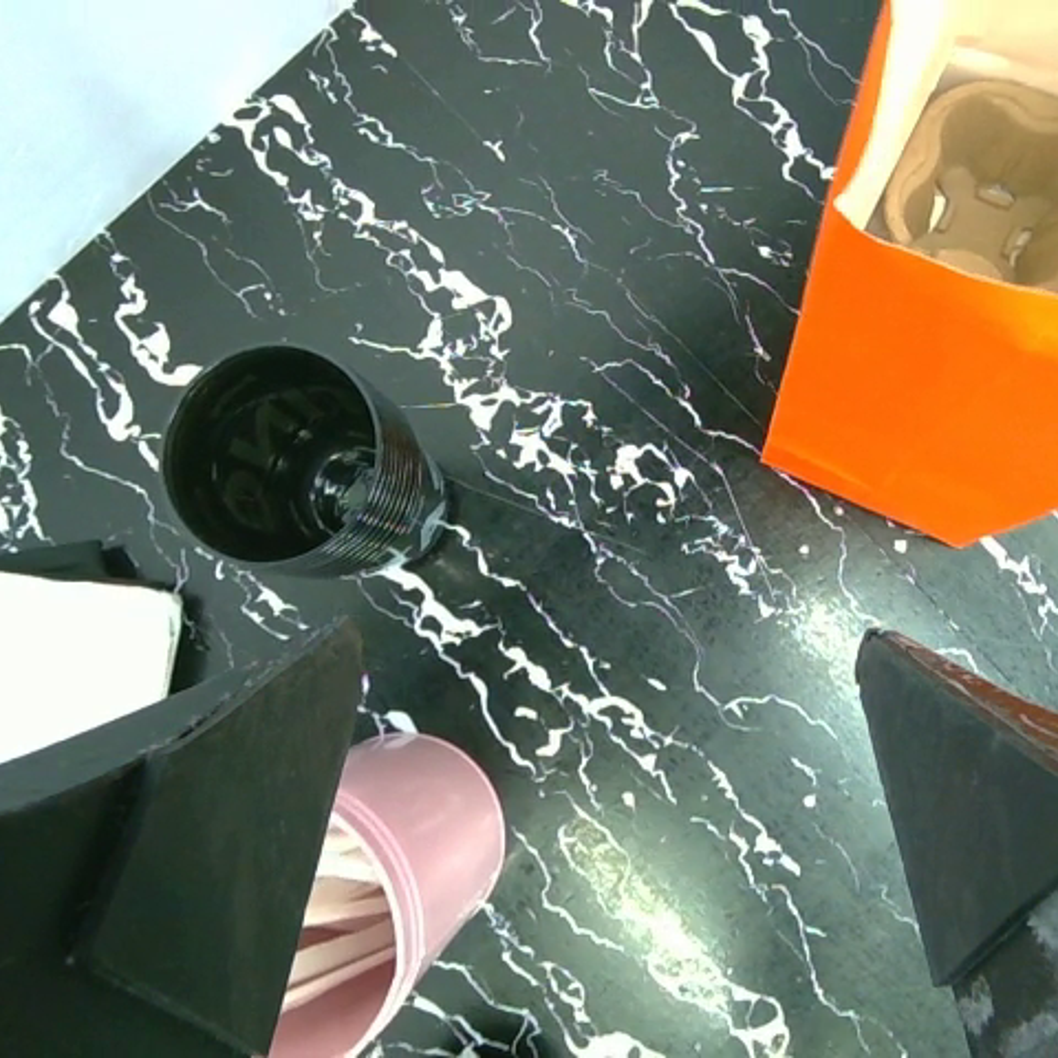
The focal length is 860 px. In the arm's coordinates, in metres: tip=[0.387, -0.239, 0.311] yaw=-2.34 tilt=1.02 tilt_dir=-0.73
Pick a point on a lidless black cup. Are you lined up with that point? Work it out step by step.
Lidless black cup: pixel (296, 472)
Where the gripper would land if it went straight down: (663, 664)
Error right in the picture ≈ -0.173 m
Error up in the picture ≈ 0.088 m
Picture right, in the arm's axes = (cos(yaw), sin(yaw)) = (cos(-2.34), sin(-2.34)) = (-0.696, -0.718)
Picture up, in the arm's axes = (-sin(yaw), cos(yaw)) = (0.718, -0.696)
Move = error right × picture right + error up × picture up = -0.173 × (-0.696, -0.718) + 0.088 × (0.718, -0.696) = (0.184, 0.063) m
Target = tip + move = (0.387, -0.239) + (0.184, 0.063) = (0.571, -0.176) m
Distance to move = √(0.184² + 0.063²) = 0.194 m
Lined up (within 0.02 m)? 0.194 ≥ 0.02, so no
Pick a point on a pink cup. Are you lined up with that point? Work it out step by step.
Pink cup: pixel (417, 803)
Where the gripper would land if it went straight down: (663, 664)
Error right in the picture ≈ -0.098 m
Error up in the picture ≈ -0.059 m
Picture right, in the arm's axes = (cos(yaw), sin(yaw)) = (cos(-2.34), sin(-2.34)) = (-0.696, -0.718)
Picture up, in the arm's axes = (-sin(yaw), cos(yaw)) = (0.718, -0.696)
Move = error right × picture right + error up × picture up = -0.098 × (-0.696, -0.718) + (-0.059) × (0.718, -0.696) = (0.026, 0.111) m
Target = tip + move = (0.387, -0.239) + (0.026, 0.111) = (0.413, -0.128) m
Distance to move = √(0.026² + 0.111²) = 0.114 m
Lined up (within 0.02 m)? 0.114 ≥ 0.02, so no
